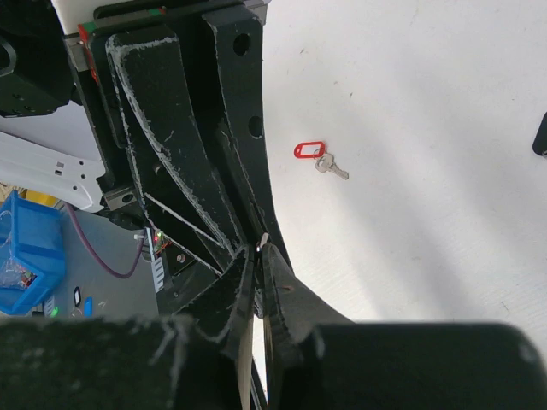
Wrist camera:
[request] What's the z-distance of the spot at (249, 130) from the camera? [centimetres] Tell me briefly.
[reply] The z-distance from the camera to the spot at (249, 130) is 15 cm.
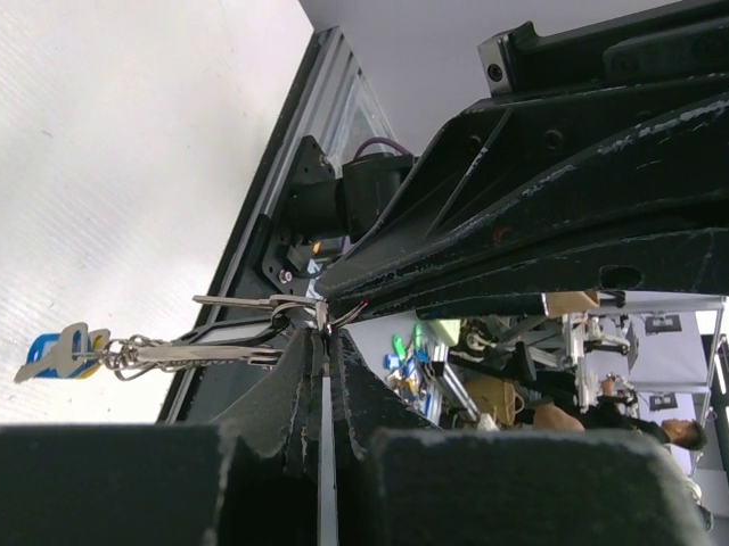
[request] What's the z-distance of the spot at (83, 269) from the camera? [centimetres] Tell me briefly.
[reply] The z-distance from the camera to the spot at (83, 269) is 31 cm.
